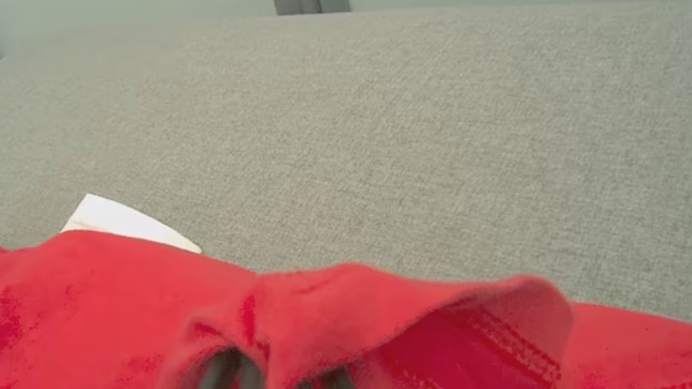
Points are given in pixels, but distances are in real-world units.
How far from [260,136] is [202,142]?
1.53 inches

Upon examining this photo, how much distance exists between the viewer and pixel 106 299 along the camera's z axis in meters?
0.248

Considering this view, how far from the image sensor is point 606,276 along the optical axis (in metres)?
0.235

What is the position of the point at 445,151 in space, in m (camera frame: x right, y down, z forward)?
(0.047, -0.019, 0.307)

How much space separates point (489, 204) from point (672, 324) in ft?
0.290

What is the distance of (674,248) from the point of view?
0.780ft

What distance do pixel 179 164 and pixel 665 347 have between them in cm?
26.0

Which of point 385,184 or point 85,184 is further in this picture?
point 85,184

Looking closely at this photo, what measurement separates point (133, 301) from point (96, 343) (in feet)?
0.077

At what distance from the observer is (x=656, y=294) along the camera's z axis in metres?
0.225

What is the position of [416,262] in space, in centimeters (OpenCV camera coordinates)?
(2.9, 2.9, 25.9)

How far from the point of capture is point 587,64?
33.6cm

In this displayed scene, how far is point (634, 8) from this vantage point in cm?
37.1

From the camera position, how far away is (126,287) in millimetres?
249

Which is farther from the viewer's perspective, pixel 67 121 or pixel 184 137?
pixel 67 121

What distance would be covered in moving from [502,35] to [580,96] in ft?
0.275

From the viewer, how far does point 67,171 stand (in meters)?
0.392

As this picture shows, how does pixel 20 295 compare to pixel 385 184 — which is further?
pixel 385 184

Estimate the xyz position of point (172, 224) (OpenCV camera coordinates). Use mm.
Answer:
(-93, 15, 318)

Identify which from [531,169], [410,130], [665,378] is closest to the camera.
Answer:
[665,378]

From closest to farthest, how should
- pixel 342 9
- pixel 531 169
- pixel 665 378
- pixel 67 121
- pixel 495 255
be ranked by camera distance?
1. pixel 665 378
2. pixel 495 255
3. pixel 531 169
4. pixel 67 121
5. pixel 342 9

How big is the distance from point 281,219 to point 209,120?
11.8 centimetres

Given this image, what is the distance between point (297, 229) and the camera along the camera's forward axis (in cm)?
29.0
